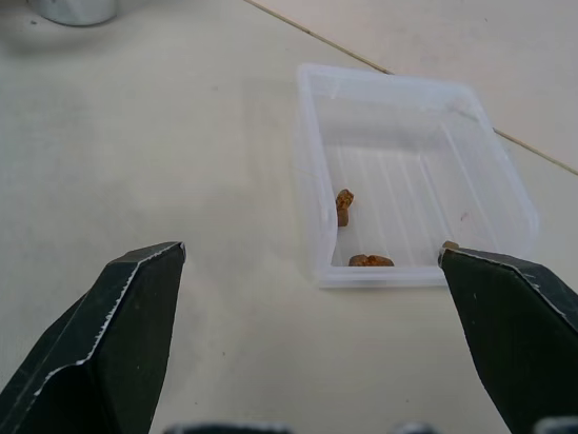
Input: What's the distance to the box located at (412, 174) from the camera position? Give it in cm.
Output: 26.0 centimetres
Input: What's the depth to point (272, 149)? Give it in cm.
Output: 24.2 centimetres
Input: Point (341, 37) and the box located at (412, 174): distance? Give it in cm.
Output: 14.1 centimetres
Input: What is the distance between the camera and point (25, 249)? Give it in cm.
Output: 17.3 centimetres
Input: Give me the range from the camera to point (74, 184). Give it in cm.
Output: 19.6 centimetres
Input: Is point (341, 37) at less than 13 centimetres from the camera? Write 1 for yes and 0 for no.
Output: 0
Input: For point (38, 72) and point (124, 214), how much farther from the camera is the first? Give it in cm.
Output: 3.5 centimetres
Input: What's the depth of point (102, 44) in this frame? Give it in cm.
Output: 25.6 centimetres
